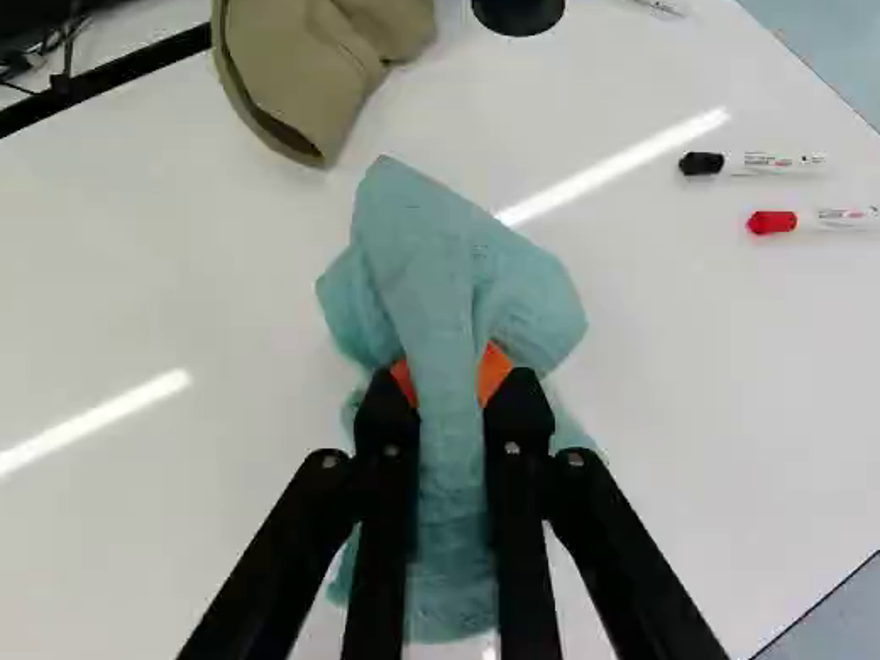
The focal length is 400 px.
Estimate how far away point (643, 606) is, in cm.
8.5
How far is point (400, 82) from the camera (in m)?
0.36
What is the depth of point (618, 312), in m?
0.29
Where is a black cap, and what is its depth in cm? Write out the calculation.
Position in the image: (698, 163)
Edge pixels: (679, 164), (723, 164)
Size in the image = 723 - 679 = 44 px
Actual size ≈ 3.4 cm
Distance = focal length · actual size / size in the image = 400 · 3.4 / 44 = 30.9 cm
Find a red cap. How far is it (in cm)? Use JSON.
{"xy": [765, 222], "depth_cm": 30.2}
